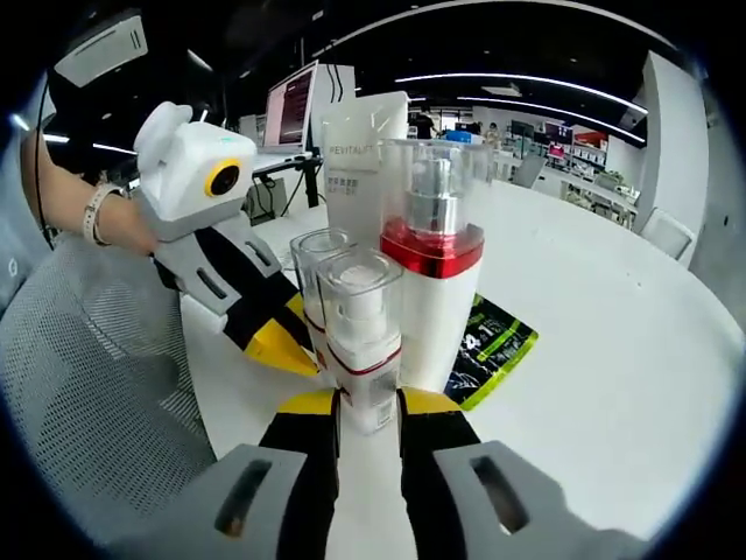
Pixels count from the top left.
Operator: Can you estimate how wide the small bottle at (358, 280) actually is?
[A] 1.6 cm [B] 3.1 cm
Robot: [B] 3.1 cm
